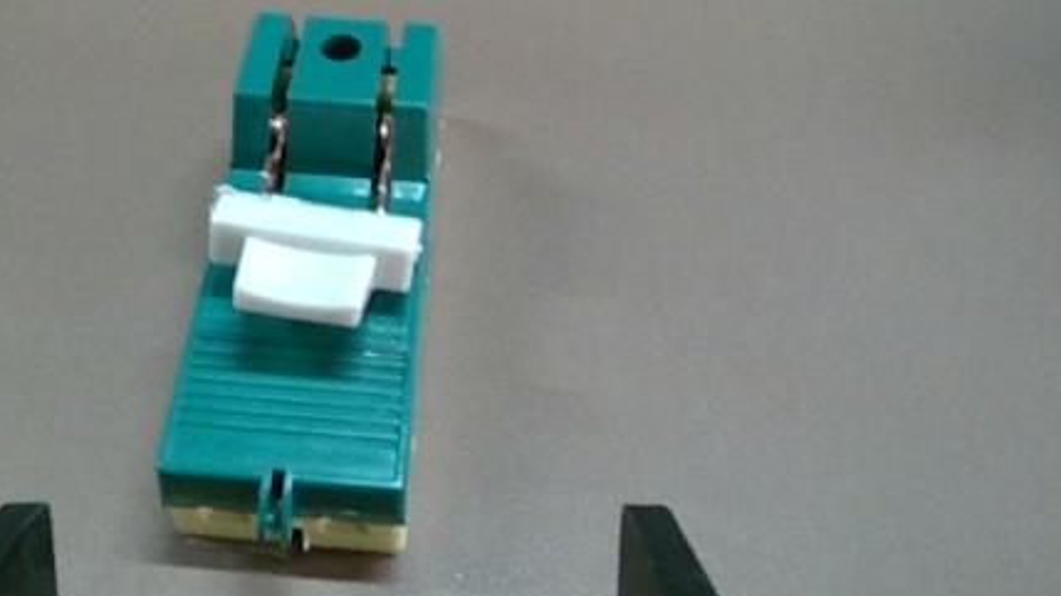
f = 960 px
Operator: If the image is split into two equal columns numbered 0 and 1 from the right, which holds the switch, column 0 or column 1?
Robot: Column 1.
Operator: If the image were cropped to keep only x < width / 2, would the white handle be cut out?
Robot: No.
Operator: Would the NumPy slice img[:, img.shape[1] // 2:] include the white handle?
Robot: No.
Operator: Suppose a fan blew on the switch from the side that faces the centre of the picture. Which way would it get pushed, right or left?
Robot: Left.
